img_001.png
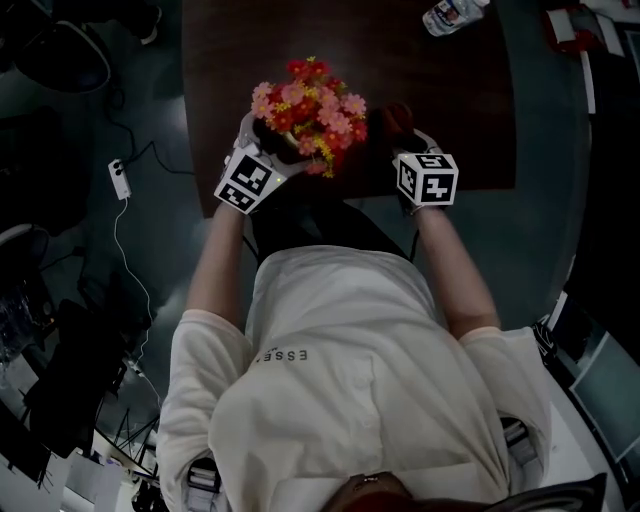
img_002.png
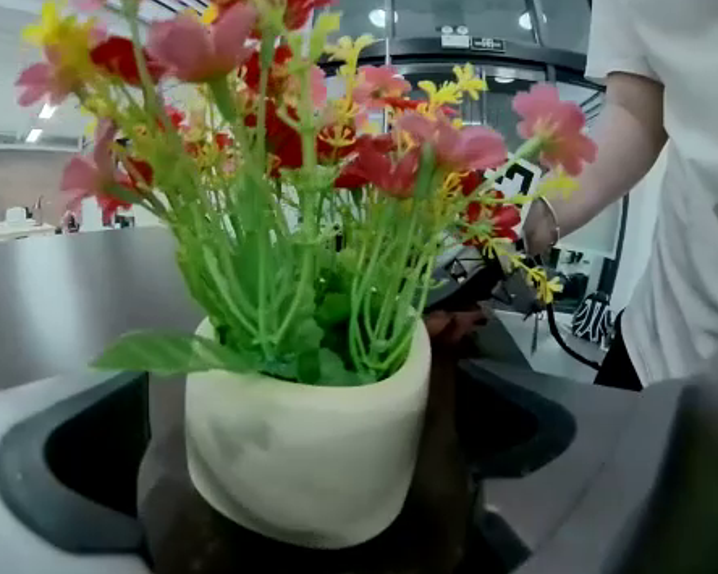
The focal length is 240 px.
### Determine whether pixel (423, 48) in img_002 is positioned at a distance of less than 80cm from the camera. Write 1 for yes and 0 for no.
0

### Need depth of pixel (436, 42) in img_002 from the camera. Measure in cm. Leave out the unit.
175

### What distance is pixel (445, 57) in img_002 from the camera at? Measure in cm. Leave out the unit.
183

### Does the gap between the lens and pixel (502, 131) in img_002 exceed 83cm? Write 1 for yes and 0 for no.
1

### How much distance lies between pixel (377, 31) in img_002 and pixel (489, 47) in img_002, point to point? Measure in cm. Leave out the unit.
126

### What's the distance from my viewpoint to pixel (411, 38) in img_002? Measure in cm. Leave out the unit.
188

